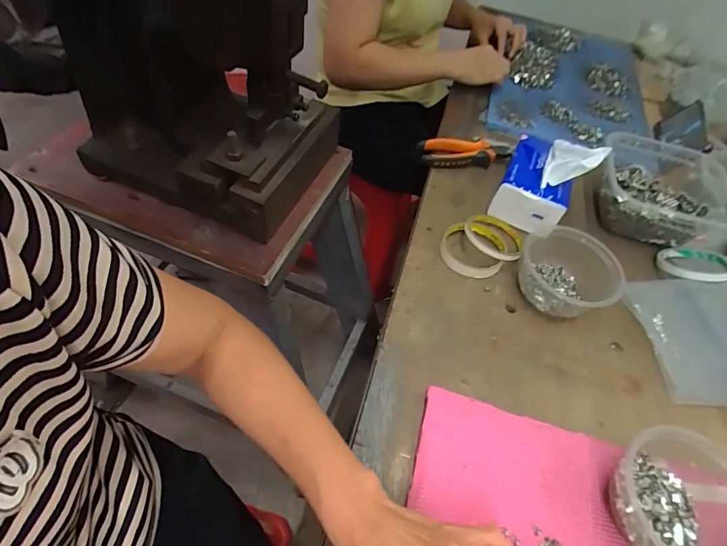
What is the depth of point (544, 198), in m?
0.521
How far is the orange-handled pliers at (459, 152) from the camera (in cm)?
65.5
